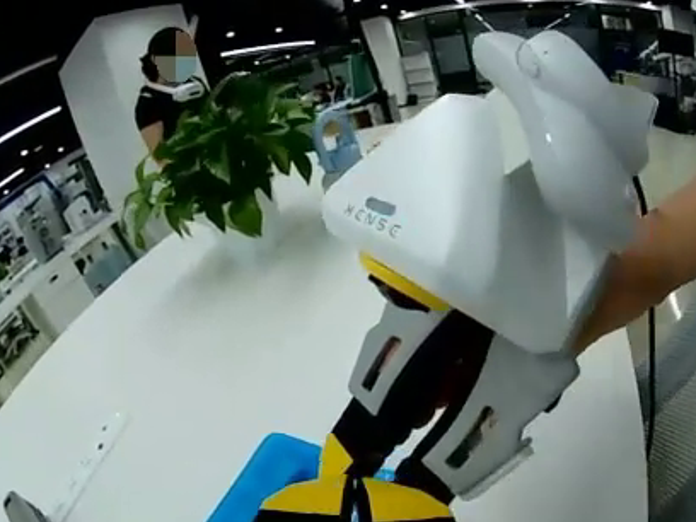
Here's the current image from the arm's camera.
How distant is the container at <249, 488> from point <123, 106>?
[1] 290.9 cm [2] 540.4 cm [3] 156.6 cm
1
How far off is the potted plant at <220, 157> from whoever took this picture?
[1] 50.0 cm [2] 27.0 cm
1
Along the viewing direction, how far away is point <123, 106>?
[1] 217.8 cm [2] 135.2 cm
1
